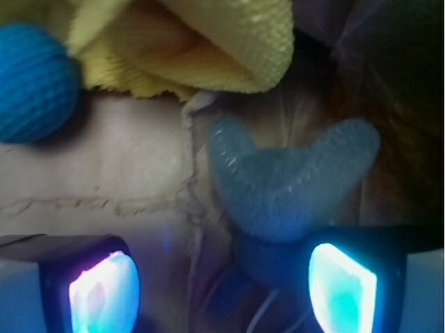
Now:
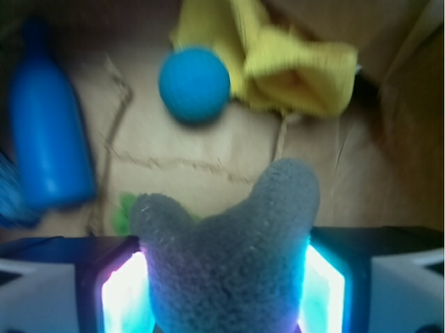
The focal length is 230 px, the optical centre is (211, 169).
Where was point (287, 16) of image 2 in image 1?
out of view
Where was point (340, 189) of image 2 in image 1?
hidden
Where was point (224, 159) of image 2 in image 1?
[106, 185]
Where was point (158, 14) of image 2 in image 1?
out of view
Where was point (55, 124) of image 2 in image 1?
out of view
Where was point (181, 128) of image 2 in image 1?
[29, 149]
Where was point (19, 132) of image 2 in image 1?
out of view
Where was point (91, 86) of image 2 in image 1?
out of view
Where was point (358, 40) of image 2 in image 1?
out of view
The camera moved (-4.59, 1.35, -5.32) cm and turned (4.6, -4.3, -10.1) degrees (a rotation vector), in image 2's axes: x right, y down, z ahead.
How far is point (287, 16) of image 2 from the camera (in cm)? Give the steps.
Same point in image 1: out of view, so can't triangulate
Depth by eye ≈ 11.4 cm
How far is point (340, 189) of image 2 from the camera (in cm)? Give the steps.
Same point in image 1: hidden, so can't triangulate
Depth by eye ≈ 15.9 cm
